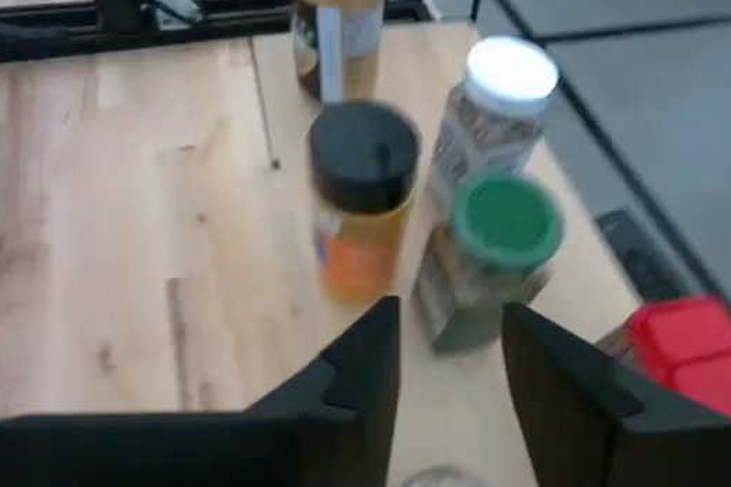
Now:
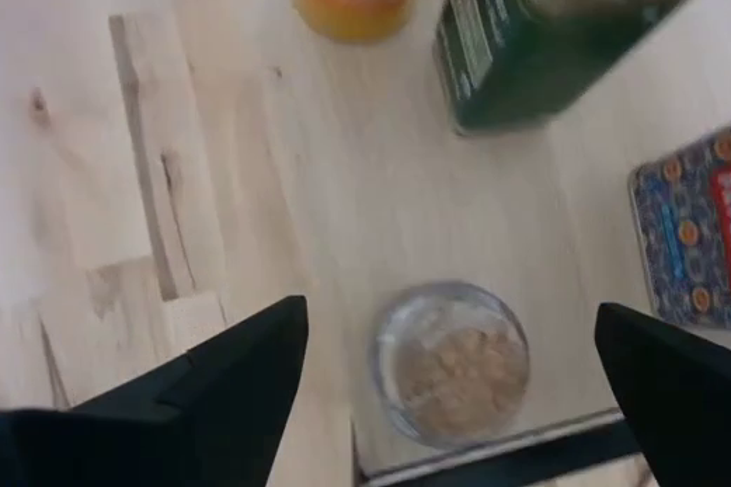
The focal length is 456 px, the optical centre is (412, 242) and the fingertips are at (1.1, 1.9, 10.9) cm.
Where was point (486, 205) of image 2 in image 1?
[458, 406]
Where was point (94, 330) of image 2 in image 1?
out of view
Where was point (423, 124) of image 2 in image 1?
[409, 352]
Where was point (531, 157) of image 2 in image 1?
[484, 368]
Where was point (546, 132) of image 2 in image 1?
[492, 349]
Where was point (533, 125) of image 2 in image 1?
[482, 346]
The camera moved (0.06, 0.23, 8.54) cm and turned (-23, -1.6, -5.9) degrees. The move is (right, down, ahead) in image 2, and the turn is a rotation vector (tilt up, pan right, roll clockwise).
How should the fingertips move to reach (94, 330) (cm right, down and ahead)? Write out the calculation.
Same point in image 1: out of view, so can't triangulate
Estimated depth ≈ 27.8 cm
Right of the camera ≈ -19.6 cm
Down from the camera ≈ 5.4 cm
From the fingertips = (right, down, depth) - fingertips = (-19.6, 5.4, 27.8) - (1.1, 1.9, 10.9) = (-20.7, 3.5, 16.9) cm
Would the fingertips close on that exact spot? no
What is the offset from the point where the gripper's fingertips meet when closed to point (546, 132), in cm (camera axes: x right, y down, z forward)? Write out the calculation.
Same point in image 1: (492, 349)
Lens distortion: small
Without the rotation = (492, 349) rotated by (23, 1.6, 5.9) degrees = (502, 172)
Shift in x = 502 - 546 = -44 px
Pixels from centre = 502 - 412 = 90 px
Depth = (focal length × move right - pixels from centre × move ahead) / shift = (456 × 0.06 - 90 × 8.54) / (-44) = (27.36 - 768.6) / (-44) = -741.24 / (-44) = 16.8 cm
Right of the camera = (x - centre x) × depth / focal length = (546 - 412) × 16.8 / 456 = 4.9 cm
Down from the camera = (y - centre y) × depth / focal length = (132 - 242) × 16.8 / 456 = -4.1 cm
From the fingertips = (right, down, depth) - fingertips = (4.9, -4.1, 16.8) - (1.1, 1.9, 10.9) = (3.8, -6.0, 5.9) cm
Would the fingertips close on that exact spot? no
